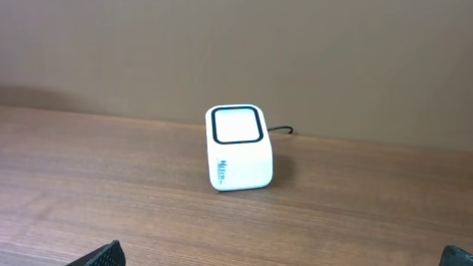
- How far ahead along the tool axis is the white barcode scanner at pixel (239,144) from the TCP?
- The white barcode scanner at pixel (239,144) is 0.349 metres ahead.
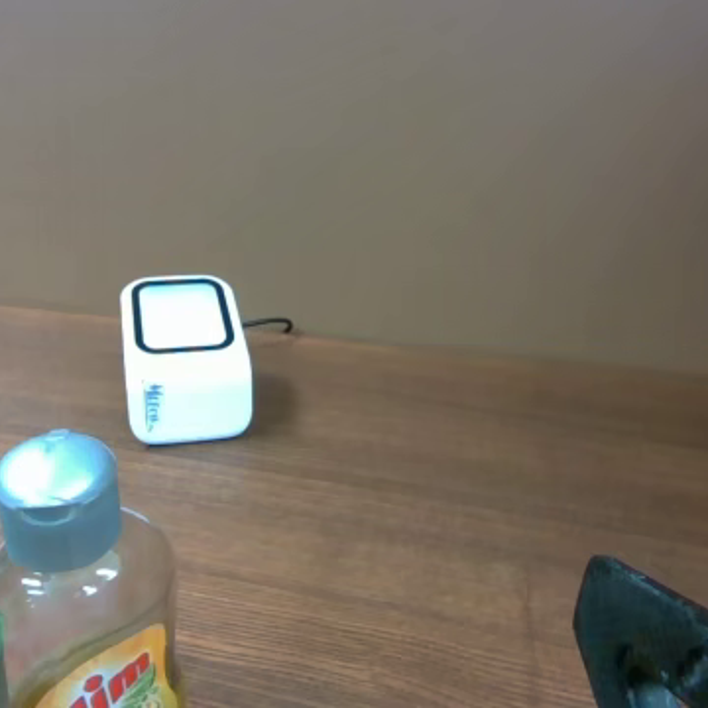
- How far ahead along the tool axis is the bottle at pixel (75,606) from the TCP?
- The bottle at pixel (75,606) is 0.054 metres ahead.
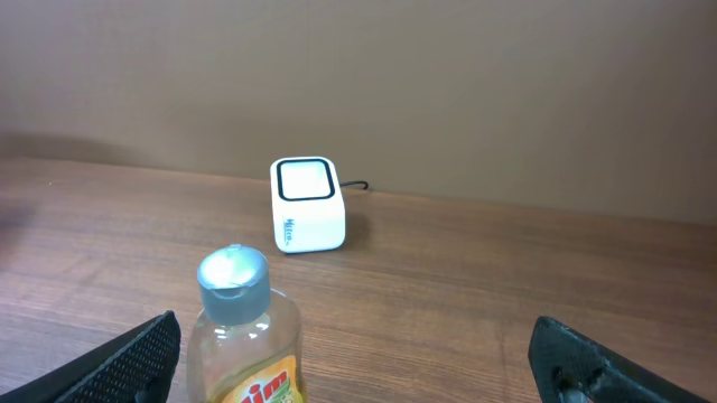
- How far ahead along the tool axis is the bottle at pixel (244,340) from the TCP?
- The bottle at pixel (244,340) is 0.054 metres ahead.
